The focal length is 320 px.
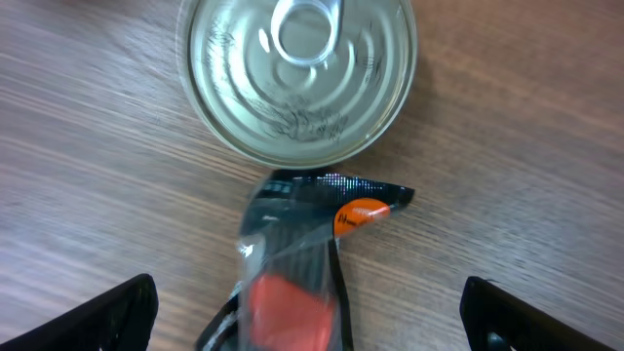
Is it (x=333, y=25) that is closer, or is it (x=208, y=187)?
(x=333, y=25)

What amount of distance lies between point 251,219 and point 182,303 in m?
0.066

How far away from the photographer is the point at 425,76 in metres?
0.136

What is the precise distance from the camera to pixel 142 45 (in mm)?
136

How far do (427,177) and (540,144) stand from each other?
0.170ft

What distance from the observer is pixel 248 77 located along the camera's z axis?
0.106m

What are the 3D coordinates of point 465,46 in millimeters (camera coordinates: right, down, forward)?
(67, -55, 135)

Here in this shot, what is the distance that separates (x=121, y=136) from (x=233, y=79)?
0.225 ft

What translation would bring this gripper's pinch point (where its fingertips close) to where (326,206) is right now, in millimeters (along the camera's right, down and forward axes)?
(6, -24, 13)

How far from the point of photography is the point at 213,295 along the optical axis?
0.478 ft

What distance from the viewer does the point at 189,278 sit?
145 millimetres

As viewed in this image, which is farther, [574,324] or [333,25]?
[574,324]

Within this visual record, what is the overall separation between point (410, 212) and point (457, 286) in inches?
1.64

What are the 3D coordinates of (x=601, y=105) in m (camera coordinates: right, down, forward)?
(0.127, -0.030, 0.137)

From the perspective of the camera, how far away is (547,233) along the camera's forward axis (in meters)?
0.142

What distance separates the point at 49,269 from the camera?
0.145 metres

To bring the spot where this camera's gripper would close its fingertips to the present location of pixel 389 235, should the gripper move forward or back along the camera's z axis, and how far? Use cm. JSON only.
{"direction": "forward", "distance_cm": 4.8}

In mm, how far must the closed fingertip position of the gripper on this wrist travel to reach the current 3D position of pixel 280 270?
20

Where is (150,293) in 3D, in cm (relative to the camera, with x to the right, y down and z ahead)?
(-4.6, 3.5, 9.2)

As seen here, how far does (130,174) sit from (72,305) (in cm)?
6.9

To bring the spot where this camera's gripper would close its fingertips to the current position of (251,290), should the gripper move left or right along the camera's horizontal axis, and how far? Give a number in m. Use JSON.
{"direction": "left", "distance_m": 0.020}

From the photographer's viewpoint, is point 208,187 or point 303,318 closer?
point 303,318

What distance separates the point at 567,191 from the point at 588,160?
0.053 ft

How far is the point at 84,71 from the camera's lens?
0.137 metres

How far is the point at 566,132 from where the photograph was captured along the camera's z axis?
0.452ft
